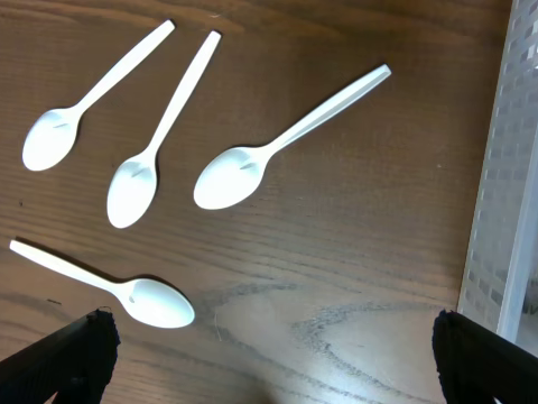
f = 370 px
<question>How much farther forward along the gripper's axis is the white plastic spoons at (234,178) than the fingertips (cm)?</question>
<answer>18.1cm more.</answer>
<question>left or right of the jaws: the white plastic spoons at (234,178)</question>
<answer>Going by the photo, left.</answer>
